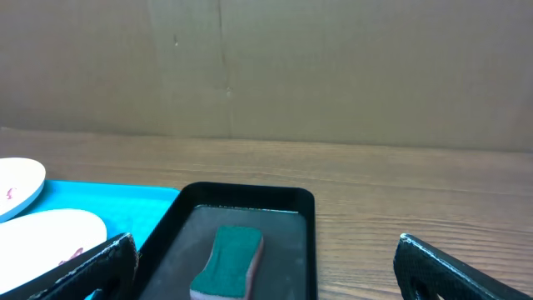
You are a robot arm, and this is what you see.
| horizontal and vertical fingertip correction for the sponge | left: 2 inches; down: 6 inches |
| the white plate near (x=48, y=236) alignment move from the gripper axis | left: 11 inches; down: 7 inches |
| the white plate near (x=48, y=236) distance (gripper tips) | 15 inches |
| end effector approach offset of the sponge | 4 inches |
